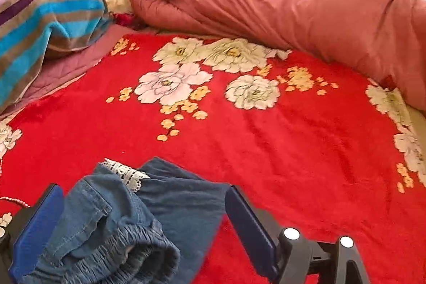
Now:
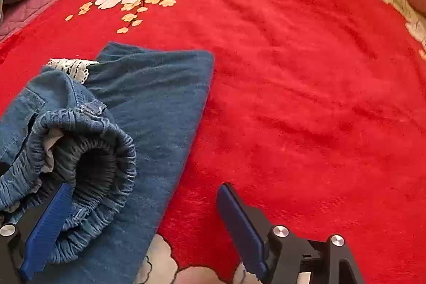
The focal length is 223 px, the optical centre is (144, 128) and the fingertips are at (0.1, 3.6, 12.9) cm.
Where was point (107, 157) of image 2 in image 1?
[159, 255]
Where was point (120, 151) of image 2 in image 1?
[170, 255]
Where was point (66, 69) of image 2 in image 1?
[121, 175]
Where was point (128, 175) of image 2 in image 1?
[173, 268]
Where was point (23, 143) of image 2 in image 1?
[93, 235]
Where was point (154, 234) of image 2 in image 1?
out of view
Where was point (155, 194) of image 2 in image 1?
[185, 278]
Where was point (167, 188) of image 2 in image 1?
[192, 275]
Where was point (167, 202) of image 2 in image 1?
[191, 282]
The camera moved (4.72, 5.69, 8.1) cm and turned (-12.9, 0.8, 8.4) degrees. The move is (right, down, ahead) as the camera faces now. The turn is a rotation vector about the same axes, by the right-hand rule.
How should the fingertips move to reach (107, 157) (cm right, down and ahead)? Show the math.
Same point in image 1: (159, 255)
Lens distortion: too large to triangulate
Depth by eye ≈ 11.6 cm
Right of the camera = (x − centre x) × depth / focal length = (107 − 144) × 11.6 / 223 = -1.9 cm
Down from the camera = (y − centre y) × depth / focal length = (157 − 128) × 11.6 / 223 = 1.5 cm
Offset = (right, down, depth) − fingertips = (-1.9, 1.5, 11.6) − (0.1, 3.6, 12.9) = (-2.0, -2.1, -1.3) cm
Between the fingers? no
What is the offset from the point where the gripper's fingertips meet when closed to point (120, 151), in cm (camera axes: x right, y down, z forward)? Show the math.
Same point in image 1: (170, 255)
Lens distortion: too large to triangulate
Depth by eye ≈ 11.4 cm
Right of the camera = (x − centre x) × depth / focal length = (120 − 144) × 11.4 / 223 = -1.2 cm
Down from the camera = (y − centre y) × depth / focal length = (151 − 128) × 11.4 / 223 = 1.2 cm
Offset = (right, down, depth) − fingertips = (-1.2, 1.2, 11.4) − (0.1, 3.6, 12.9) = (-1.3, -2.4, -1.5) cm
Between the fingers? no
